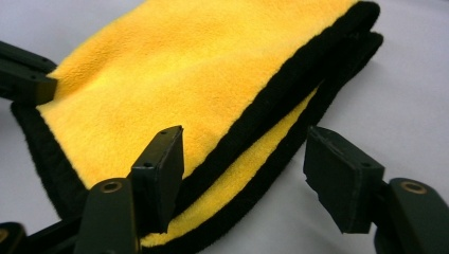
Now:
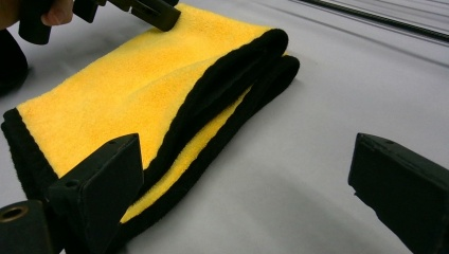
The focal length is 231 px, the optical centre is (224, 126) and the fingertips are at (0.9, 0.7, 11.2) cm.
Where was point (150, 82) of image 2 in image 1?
[192, 62]
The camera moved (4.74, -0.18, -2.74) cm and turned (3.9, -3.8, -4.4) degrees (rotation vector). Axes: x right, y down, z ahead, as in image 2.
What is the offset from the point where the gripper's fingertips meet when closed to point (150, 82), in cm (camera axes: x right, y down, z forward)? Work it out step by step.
In image 1: (192, 62)
Lens distortion: small
Without the rotation = (192, 62) rotated by (-3.9, 3.8, 4.4) degrees = (212, 77)
Shift in x = 212 - 150 = 62 px
Pixels from centre = 212 - 224 = -12 px
Depth = (focal length * move right - pixels from centre * move ahead) / shift = (231 * 4.74 - (-12) * (-2.74)) / 62 = (1094.94 - 32.88) / 62 = 1062.06 / 62 = 17.1 cm
Right of the camera = (x - centre x) * depth / focal length = (150 - 224) * 17.1 / 231 = -5.5 cm
Down from the camera = (y - centre y) * depth / focal length = (82 - 126) * 17.1 / 231 = -3.3 cm
From the fingertips = (right, down, depth) - fingertips = (-5.5, -3.3, 17.1) - (0.9, 0.7, 11.2) = (-6.4, -4.0, 5.9) cm
Would the fingertips close on that exact spot? no
